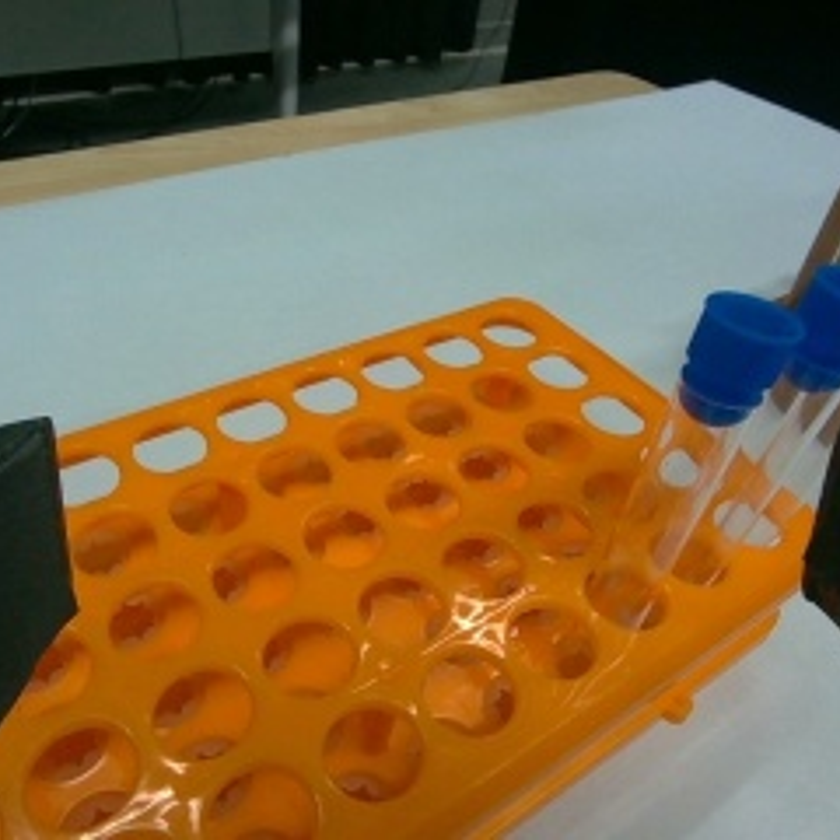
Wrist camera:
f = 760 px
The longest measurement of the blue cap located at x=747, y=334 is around 2.3 cm.
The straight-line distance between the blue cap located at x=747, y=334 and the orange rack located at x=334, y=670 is 9.8 cm.
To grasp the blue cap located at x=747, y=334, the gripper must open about 1.5 cm.
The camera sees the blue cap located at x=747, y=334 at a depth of 12.3 cm.
